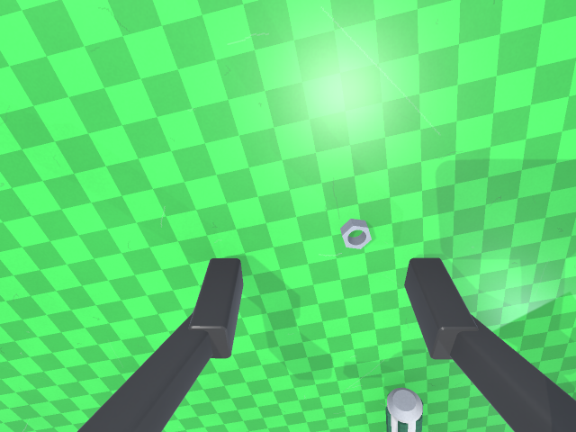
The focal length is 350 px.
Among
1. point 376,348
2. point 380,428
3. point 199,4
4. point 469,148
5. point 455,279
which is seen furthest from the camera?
point 380,428

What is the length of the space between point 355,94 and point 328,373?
136 millimetres

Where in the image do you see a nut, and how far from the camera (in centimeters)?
(357, 239), 13.2 centimeters

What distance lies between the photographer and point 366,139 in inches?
4.48

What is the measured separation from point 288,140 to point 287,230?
3.5 cm

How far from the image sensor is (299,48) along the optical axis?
0.099 m

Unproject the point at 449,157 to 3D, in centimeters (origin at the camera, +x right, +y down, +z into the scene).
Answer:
(5.4, -2.0, 11.8)

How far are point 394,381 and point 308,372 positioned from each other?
4.6 centimetres

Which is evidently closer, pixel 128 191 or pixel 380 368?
pixel 128 191

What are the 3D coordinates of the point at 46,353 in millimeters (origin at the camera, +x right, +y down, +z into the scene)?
(-111, 63, 163)

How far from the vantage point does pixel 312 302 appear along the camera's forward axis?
15.1 cm

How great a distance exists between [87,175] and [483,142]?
131mm

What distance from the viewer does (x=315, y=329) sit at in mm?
160

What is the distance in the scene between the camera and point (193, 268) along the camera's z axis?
140mm

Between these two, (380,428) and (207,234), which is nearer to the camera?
(207,234)

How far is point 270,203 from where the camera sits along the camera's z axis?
0.411 feet

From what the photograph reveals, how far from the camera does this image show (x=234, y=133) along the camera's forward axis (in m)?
0.111

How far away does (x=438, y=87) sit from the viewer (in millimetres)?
106
